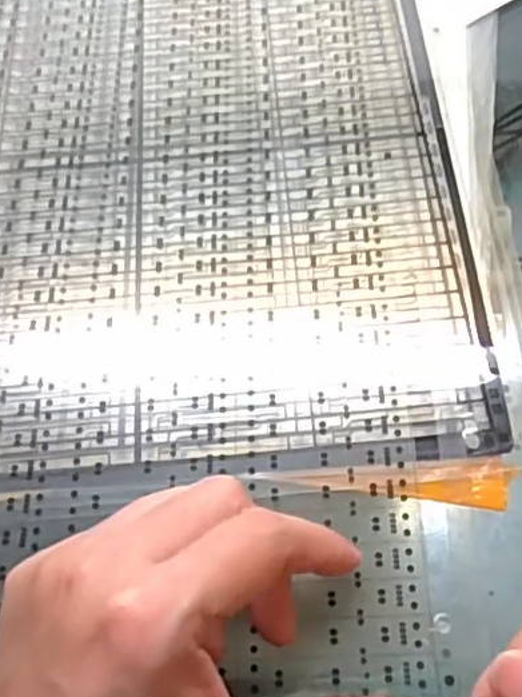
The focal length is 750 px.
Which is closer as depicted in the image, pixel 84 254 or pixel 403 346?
pixel 403 346

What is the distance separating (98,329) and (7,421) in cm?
4.6

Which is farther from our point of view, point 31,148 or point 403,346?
point 31,148

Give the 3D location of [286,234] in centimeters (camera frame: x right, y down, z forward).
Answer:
(1.0, -4.6, 29.7)

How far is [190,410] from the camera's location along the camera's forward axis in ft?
0.867

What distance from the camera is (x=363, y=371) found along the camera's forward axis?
266 mm

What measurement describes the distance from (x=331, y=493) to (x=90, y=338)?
10.5cm

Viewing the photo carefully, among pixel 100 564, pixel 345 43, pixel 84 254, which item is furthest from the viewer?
pixel 345 43

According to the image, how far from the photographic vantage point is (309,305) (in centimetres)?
28.0

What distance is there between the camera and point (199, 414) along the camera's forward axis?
26.4 centimetres

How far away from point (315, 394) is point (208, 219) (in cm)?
8.8

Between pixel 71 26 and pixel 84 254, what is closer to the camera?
pixel 84 254

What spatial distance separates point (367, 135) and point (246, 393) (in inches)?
5.11

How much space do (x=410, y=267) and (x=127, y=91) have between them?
155mm

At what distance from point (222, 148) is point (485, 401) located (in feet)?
0.502

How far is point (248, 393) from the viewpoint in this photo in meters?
0.265

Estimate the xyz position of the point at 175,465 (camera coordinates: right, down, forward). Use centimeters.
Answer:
(-2.9, 4.0, 25.7)

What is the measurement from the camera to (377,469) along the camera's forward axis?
0.251 metres

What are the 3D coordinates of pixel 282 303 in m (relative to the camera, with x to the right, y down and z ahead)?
(0.008, -0.017, 0.281)

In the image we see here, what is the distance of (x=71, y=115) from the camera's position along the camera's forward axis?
0.333m

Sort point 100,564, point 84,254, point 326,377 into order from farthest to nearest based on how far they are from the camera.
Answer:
1. point 84,254
2. point 326,377
3. point 100,564

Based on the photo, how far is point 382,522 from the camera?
24.4cm

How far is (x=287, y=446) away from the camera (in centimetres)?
25.7
